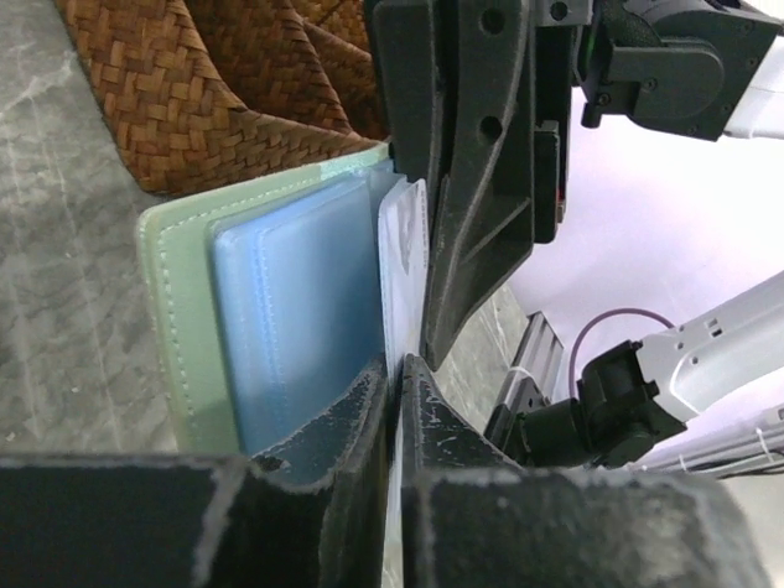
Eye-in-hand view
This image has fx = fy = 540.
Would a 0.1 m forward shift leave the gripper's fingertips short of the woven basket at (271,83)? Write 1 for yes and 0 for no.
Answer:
1
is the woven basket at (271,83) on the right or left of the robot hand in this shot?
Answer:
left
